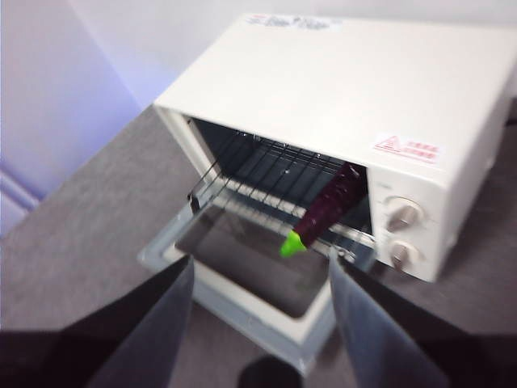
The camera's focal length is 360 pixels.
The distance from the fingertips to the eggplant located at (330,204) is 0.284m.
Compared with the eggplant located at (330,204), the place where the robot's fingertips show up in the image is lower.
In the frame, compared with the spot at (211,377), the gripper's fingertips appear higher.
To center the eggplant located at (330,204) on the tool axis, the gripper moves 0.075m right and 0.088m down.
